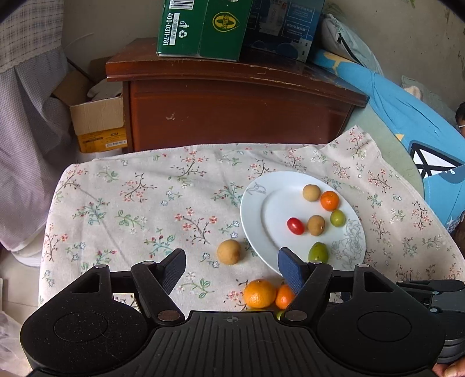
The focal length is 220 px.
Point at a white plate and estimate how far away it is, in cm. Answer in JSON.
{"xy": [273, 199], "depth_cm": 32.5}
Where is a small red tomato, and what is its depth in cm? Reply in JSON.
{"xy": [294, 224], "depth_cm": 28.6}
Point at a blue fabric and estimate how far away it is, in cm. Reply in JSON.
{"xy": [410, 119], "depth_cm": 28.4}
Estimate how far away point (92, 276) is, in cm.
7.7
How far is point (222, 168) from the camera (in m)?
0.349
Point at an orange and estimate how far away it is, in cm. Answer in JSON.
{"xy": [259, 292], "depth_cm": 20.4}
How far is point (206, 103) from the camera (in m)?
0.313
